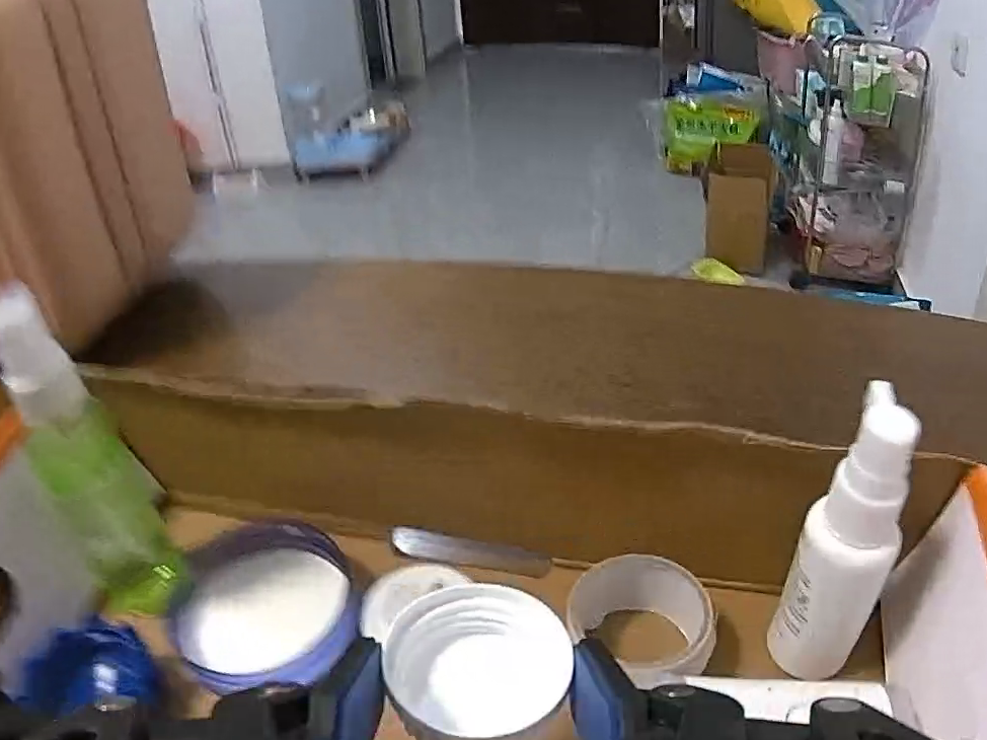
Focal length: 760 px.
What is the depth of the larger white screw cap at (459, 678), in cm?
13.7
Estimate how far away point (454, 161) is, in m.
2.595
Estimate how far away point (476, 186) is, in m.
2.411
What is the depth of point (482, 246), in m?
2.087
